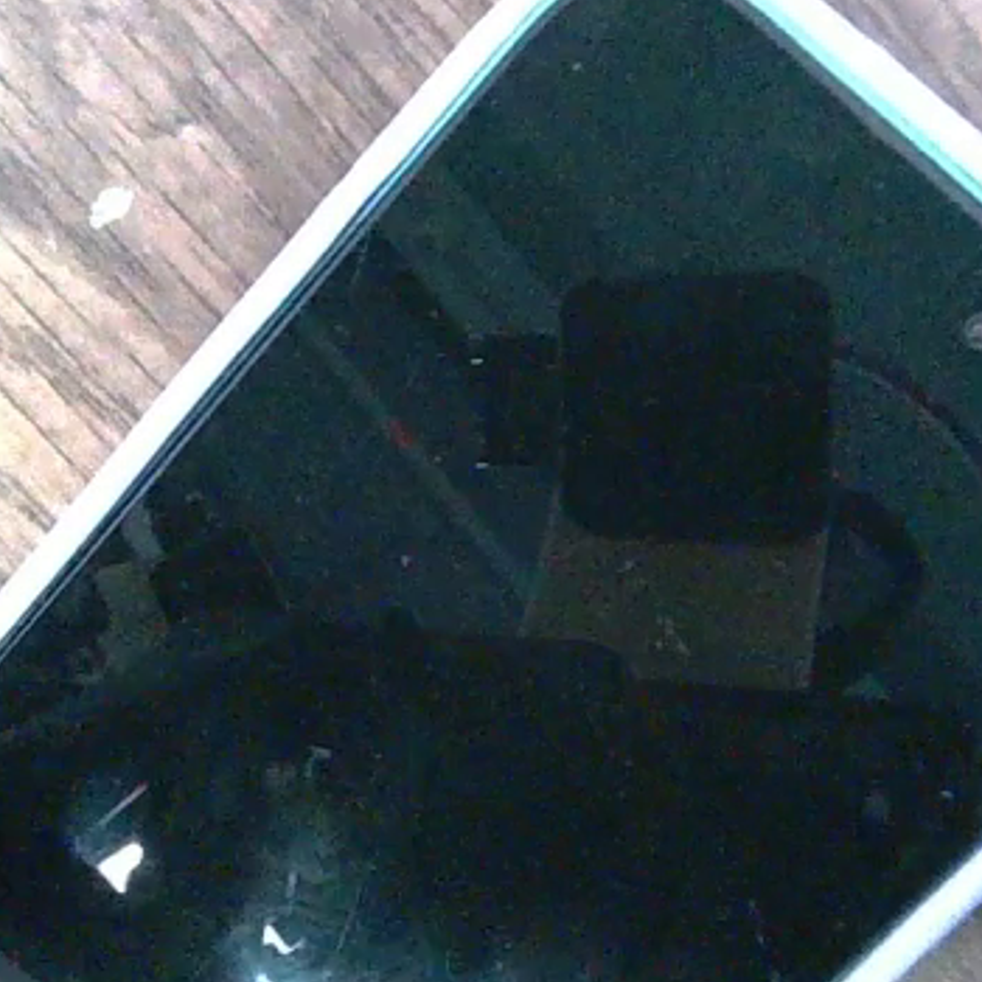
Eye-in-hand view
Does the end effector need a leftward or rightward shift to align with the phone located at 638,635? Right.
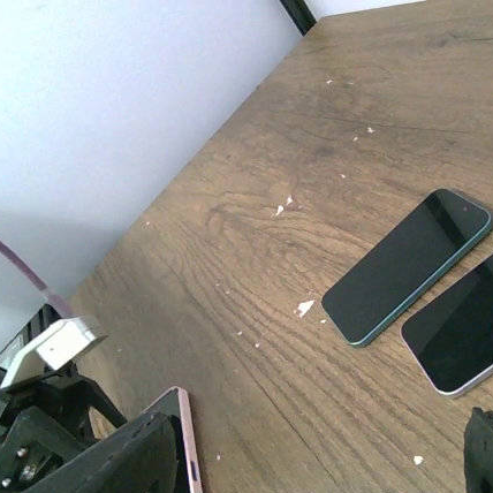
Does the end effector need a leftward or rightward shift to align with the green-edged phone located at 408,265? Right.
